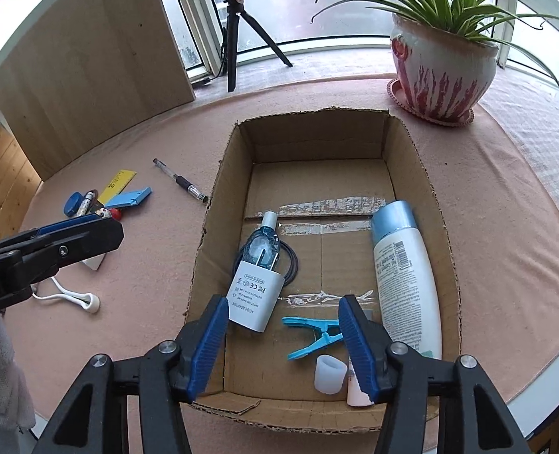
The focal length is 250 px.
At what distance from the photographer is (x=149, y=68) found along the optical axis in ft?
1.190

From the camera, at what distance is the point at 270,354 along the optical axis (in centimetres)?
17.6

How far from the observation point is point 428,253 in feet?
0.516

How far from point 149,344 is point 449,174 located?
379mm

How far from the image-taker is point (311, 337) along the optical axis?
0.178 m

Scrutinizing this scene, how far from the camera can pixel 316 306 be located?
191mm

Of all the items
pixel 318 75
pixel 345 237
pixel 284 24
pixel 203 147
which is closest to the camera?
pixel 345 237

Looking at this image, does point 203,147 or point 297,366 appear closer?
point 297,366

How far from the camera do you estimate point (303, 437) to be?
139 mm

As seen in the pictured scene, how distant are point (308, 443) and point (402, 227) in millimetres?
186

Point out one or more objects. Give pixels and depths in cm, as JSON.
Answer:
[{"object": "potted plant", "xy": [441, 67], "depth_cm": 19.8}, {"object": "open cardboard box", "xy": [217, 214], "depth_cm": 19.4}, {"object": "small blue bottle", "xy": [261, 244], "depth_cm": 21.5}, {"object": "white AC adapter", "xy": [255, 299], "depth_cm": 17.3}, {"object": "blue clothespin", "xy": [324, 341], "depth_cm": 16.3}, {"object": "small white-capped bottle", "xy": [329, 373], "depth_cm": 14.4}]

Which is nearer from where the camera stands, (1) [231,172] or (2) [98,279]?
(1) [231,172]

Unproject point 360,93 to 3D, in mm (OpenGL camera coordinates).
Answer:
(132, 221, -345)

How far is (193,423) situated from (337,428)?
138mm

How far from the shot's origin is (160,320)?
0.211 m

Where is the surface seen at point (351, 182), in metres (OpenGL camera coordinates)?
(0.075, 0.047, -0.246)

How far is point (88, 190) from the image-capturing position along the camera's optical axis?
359mm

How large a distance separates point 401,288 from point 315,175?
15.4cm
